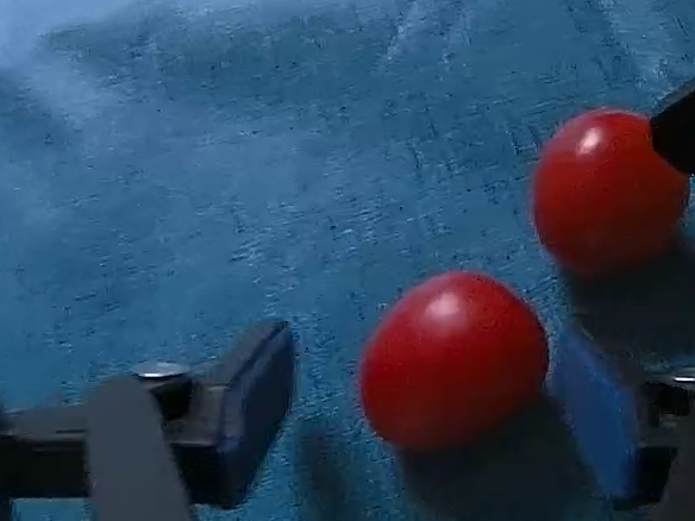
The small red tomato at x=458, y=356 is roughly 35 millimetres across.
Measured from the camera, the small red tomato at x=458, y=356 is 152 millimetres away.
